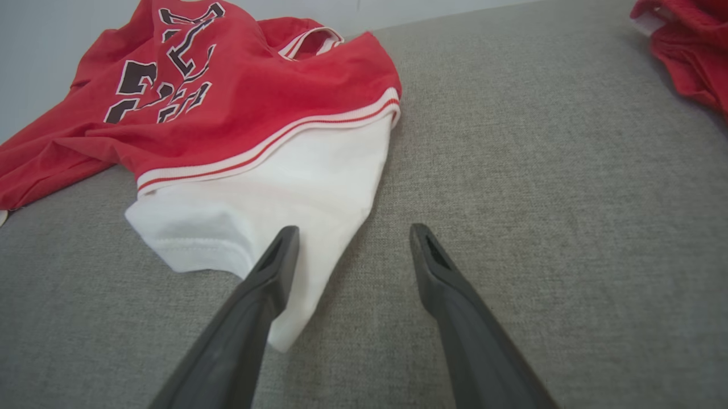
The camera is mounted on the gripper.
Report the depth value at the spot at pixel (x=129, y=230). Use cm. It's roughly 16.3 cm from the lens.
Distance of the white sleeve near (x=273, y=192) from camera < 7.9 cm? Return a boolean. false
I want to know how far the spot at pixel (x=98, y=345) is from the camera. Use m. Maybe 0.123 m.
